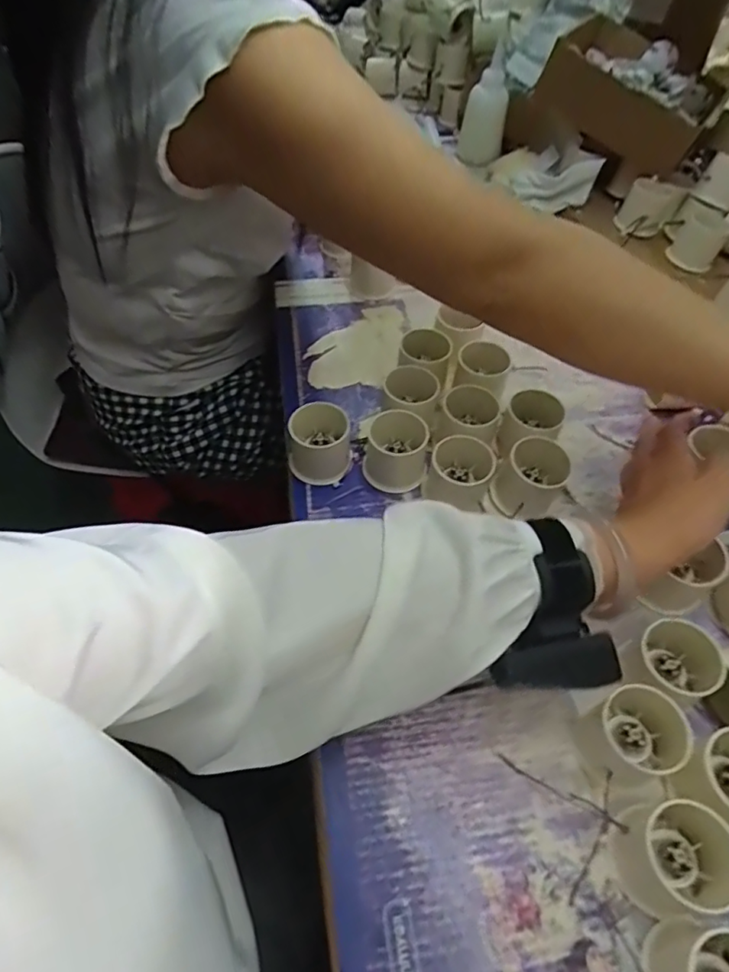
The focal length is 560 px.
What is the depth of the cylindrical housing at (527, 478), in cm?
46.7
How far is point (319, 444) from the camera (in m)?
0.46
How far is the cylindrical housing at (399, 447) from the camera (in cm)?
48.5
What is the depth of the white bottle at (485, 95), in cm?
78.7
